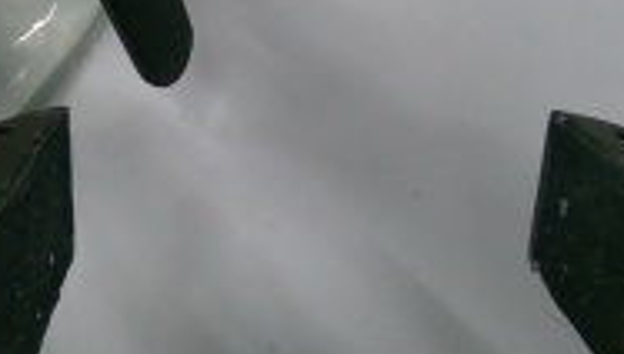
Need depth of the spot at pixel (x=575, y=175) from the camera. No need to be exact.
0.09 m
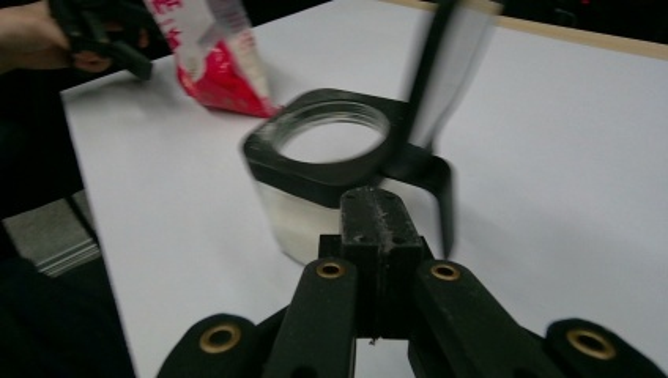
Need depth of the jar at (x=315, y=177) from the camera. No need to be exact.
0.14 m
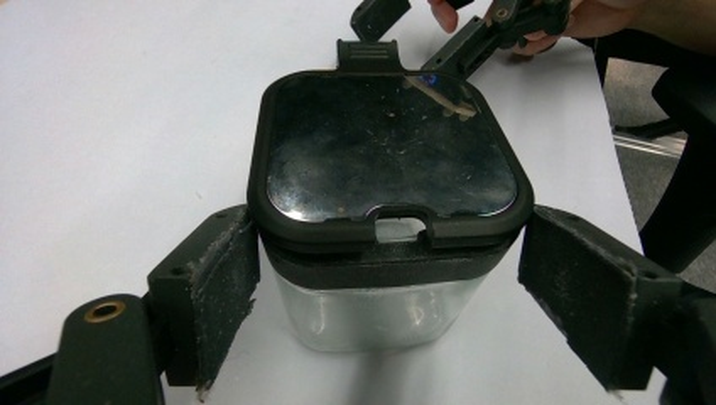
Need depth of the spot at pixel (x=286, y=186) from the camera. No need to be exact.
0.08 m
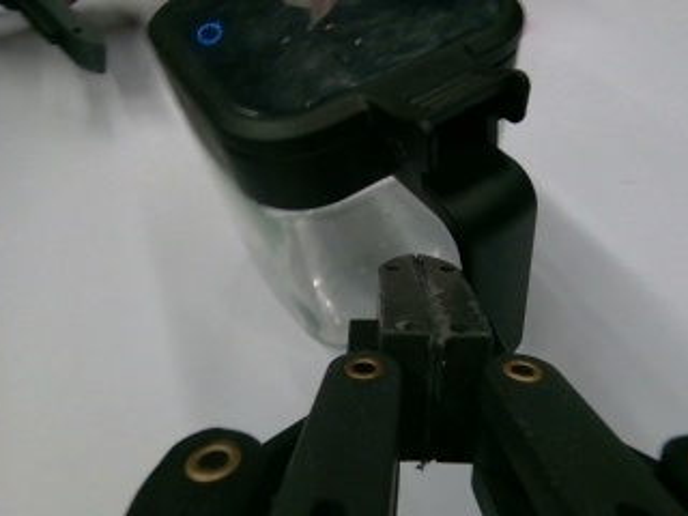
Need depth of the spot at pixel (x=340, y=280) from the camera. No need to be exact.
0.17 m
